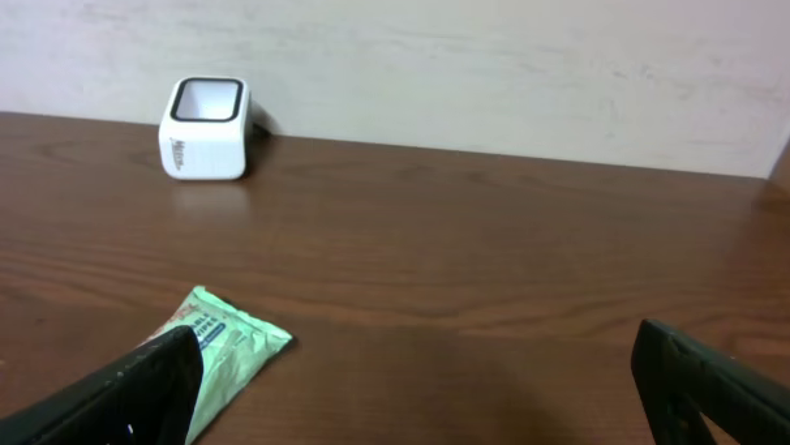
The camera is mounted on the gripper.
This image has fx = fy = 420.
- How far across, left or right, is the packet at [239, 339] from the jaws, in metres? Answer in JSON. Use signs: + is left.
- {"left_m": 0.108}
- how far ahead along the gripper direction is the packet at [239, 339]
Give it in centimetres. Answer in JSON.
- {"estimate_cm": 12.9}
